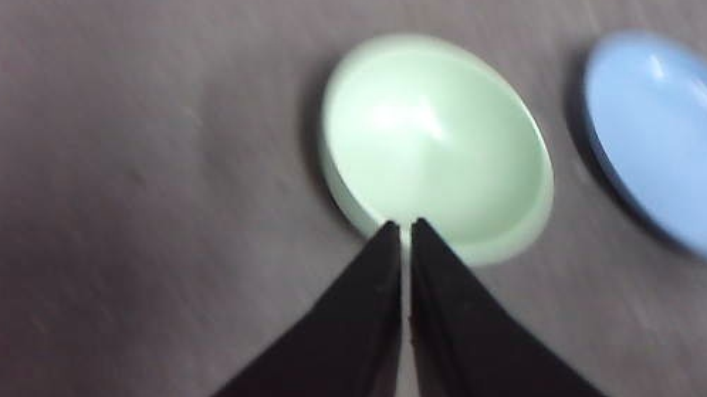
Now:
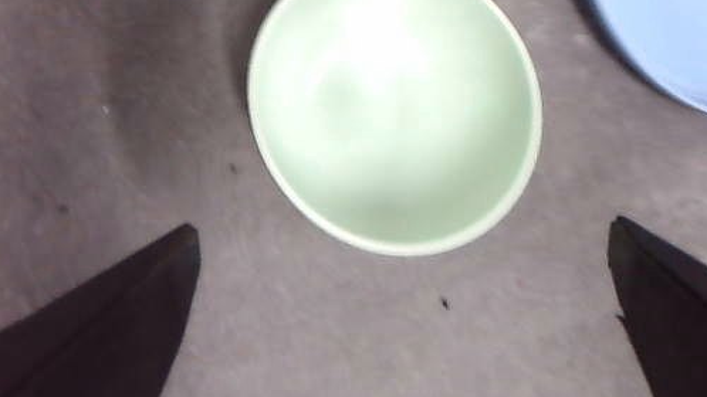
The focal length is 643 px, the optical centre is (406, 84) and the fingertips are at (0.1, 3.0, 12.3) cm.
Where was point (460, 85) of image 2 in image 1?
[483, 163]
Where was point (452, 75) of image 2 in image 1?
[477, 155]
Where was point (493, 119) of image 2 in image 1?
[508, 188]
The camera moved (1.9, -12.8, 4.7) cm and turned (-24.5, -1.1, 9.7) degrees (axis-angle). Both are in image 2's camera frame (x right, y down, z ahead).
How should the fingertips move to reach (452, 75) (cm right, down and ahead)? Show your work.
Same point in image 1: (477, 155)
Lens distortion: small
With the camera's turn undone = (477, 155) rotated by (24.5, 1.1, -9.7) degrees = (481, -141)
Parallax in y = -141 − 75 = -216 px
Pixels from centre = -141 − 84 = -225 px
Depth = (focal length × move down − pixels from centre × move ahead) ÷ parallax = (643 × (-12.8) − (-225) × 4.7) ÷ (-216) = (-8230.4 − (-1057.5)) ÷ (-216) = -7172.9 ÷ (-216) = 33.2 cm
Right of the camera = (x − centre x) × depth ÷ focal length = (452 − 406) × 33.2 ÷ 643 = 2.4 cm
Down from the camera = (y − centre y) × depth ÷ focal length = (75 − 84) × 33.2 ÷ 643 = -0.5 cm
From the fingertips = (right, down, depth) − fingertips = (2.4, -0.5, 33.2) − (0.1, 3.0, 12.3) = (2.3, -3.5, 20.9) cm
If I closed now, would that point be between the fingertips? no
